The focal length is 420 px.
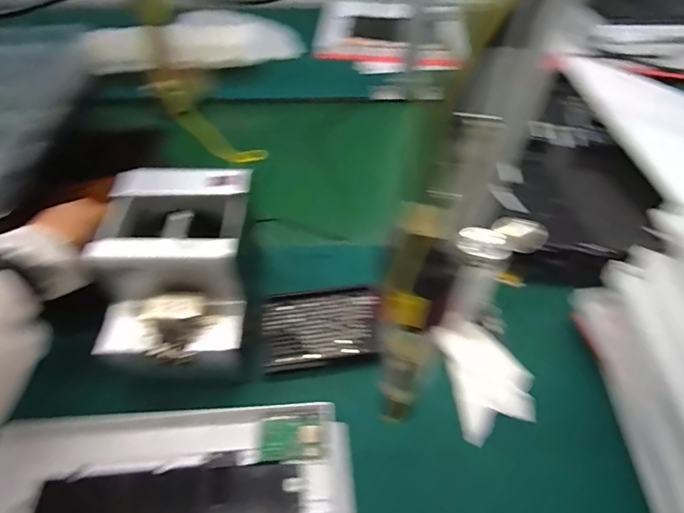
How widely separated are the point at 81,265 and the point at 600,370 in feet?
1.753

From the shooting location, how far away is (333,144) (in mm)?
802

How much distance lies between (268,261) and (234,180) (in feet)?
0.432

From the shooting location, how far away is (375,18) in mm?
812

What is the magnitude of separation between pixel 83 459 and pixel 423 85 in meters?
0.780

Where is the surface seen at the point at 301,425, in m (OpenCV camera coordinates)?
(-0.039, 0.164, 0.408)

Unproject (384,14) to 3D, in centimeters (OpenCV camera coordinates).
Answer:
(8.2, -46.2, 80.3)

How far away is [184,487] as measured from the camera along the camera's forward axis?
0.564 m

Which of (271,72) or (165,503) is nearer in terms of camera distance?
(165,503)

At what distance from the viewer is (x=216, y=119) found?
2.395 feet

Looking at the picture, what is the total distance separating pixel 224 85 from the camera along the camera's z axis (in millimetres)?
812

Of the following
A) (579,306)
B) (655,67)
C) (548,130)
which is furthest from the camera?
(655,67)

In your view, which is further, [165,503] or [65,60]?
[65,60]

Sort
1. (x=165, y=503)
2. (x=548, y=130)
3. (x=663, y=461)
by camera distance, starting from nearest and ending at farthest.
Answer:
1. (x=663, y=461)
2. (x=165, y=503)
3. (x=548, y=130)

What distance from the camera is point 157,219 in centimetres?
43.1

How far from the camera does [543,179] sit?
630 mm

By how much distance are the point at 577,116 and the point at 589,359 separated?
1.521 ft

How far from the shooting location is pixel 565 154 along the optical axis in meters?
0.660

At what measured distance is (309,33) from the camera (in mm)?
1029

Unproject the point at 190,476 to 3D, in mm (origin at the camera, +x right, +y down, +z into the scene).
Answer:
(-206, 300, 573)

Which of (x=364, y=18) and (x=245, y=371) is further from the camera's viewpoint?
(x=364, y=18)

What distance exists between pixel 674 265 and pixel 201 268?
0.437m

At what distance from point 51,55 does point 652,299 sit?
0.938m
